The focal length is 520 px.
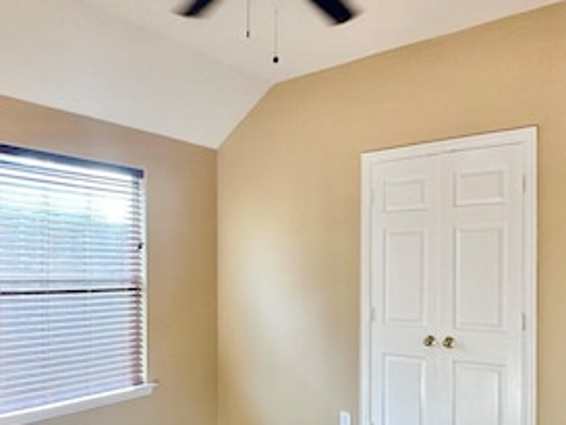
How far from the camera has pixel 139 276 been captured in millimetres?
3748

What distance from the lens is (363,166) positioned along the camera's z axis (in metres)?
3.51

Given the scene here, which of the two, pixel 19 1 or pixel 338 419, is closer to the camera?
pixel 19 1

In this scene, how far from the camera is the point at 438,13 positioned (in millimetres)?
3004

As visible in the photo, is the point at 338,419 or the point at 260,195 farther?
the point at 260,195

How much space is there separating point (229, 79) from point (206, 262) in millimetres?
1406

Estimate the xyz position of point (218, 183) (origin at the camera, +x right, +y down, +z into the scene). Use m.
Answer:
(-0.51, -0.20, 4.36)

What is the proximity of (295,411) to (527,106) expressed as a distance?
2517 millimetres

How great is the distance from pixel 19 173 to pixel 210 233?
1518mm

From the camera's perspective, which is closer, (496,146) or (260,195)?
(496,146)

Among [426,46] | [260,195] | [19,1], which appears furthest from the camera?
[260,195]

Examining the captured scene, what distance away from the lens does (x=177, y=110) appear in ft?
12.7

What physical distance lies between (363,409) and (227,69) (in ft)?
8.29

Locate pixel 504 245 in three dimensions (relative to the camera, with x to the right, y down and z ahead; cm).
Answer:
(127, 21, 289)

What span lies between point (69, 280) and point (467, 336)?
2.50 metres

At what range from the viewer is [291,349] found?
12.3 feet

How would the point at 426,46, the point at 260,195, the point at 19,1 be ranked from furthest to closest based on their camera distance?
the point at 260,195
the point at 426,46
the point at 19,1

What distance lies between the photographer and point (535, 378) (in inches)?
106

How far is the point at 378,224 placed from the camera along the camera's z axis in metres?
3.41

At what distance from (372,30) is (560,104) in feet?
3.76

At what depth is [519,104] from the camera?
2951mm

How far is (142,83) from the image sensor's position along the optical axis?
11.6ft

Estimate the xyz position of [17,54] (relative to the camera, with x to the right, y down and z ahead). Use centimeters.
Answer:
(-141, -81, 297)
